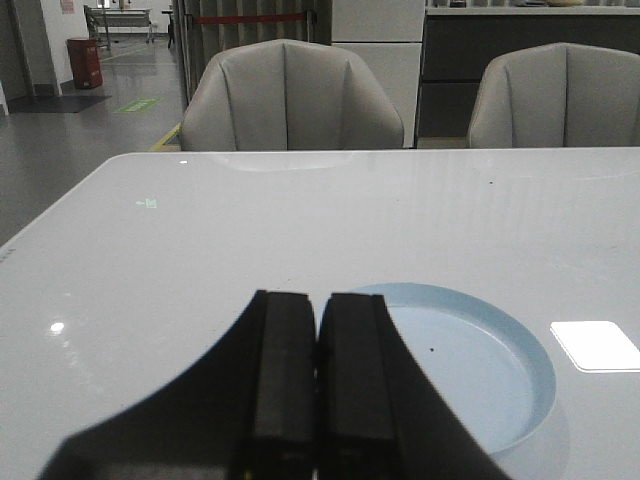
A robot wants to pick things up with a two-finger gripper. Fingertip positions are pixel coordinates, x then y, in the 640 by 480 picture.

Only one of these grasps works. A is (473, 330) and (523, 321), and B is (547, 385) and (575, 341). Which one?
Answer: A

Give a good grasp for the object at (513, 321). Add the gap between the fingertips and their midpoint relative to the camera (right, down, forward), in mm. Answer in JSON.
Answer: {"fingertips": [[502, 350], [534, 331]], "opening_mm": 42, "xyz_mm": [159, 99, 396]}

